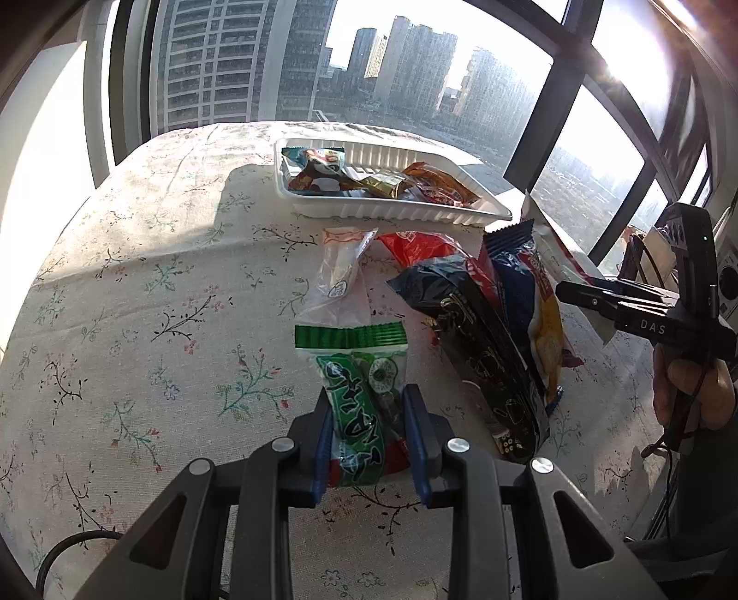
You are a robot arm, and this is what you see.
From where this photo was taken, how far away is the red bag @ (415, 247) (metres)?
Estimated at 0.170 metres.

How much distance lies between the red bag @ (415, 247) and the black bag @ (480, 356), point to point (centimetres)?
Roughly 8.3 centimetres in a straight line.

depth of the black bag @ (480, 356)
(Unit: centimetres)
The depth is 11.6 centimetres.

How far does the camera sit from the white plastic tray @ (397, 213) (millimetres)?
Roughly 226 millimetres from the viewpoint.

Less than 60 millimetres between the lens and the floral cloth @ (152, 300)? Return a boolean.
False

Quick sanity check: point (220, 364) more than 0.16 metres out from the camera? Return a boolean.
False

